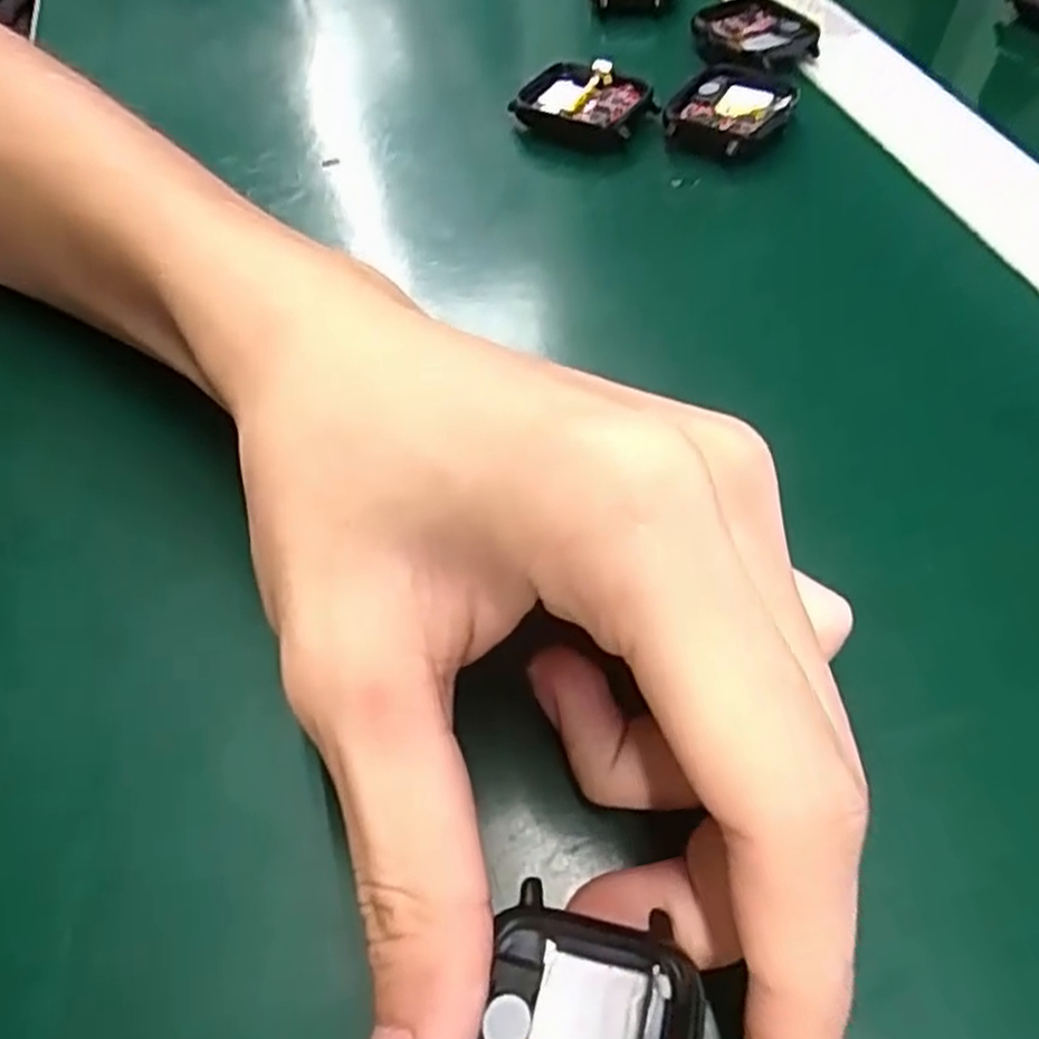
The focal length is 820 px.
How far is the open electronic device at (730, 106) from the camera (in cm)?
28.8
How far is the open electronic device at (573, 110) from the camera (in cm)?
29.7
